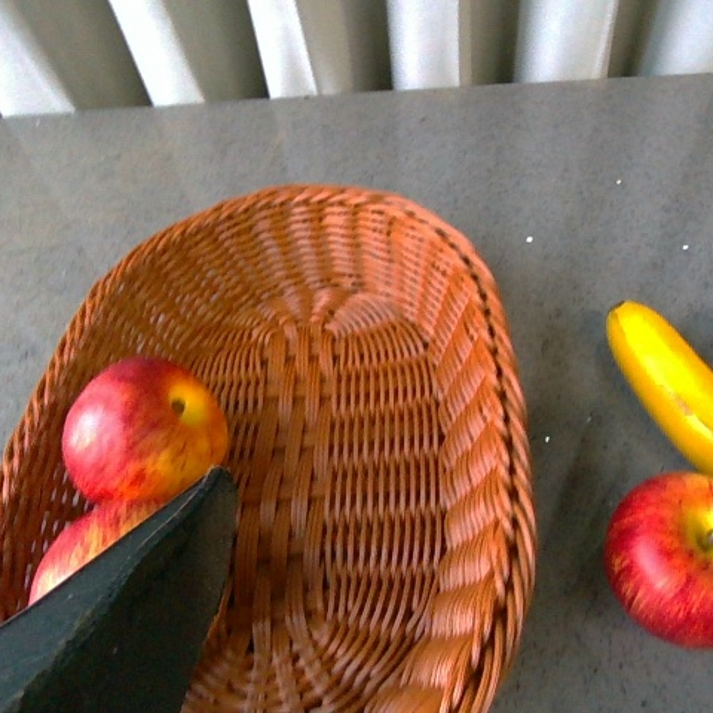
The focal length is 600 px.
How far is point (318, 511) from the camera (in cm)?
30.0
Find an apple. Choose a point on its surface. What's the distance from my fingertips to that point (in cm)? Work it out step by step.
Where the fingertips would meet: pixel (468, 490), depth ≈ 10.2 cm
Apple: pixel (670, 578), depth ≈ 22.7 cm
Forward = object depth - fingertip depth = 22.7 - 10.2 = 12.5 cm
Right of the fingertips ≈ 8.9 cm
Down from the fingertips ≈ 6.1 cm
Distance = √(forward² + right² + down²) = √(12.5² + 8.9² + 6.1²) = 16.5 cm
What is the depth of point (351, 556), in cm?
28.3
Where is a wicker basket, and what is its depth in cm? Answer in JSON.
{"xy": [336, 315], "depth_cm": 38.2}
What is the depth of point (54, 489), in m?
0.276
